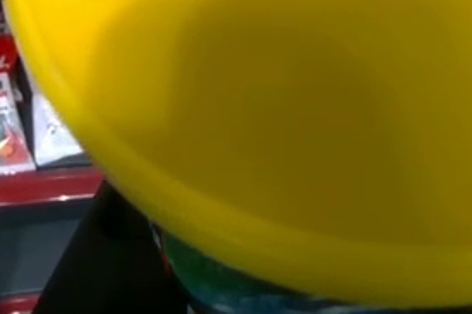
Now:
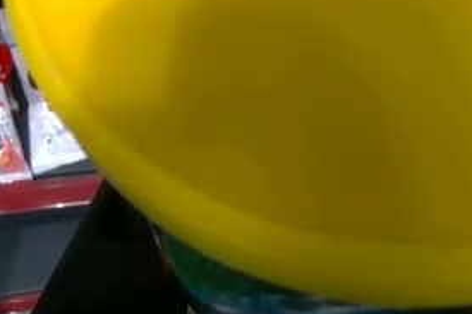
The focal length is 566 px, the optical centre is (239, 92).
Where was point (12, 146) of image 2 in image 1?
[16, 137]
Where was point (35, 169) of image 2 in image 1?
[38, 160]
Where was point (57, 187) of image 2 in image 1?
[61, 179]
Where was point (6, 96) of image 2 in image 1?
[10, 87]
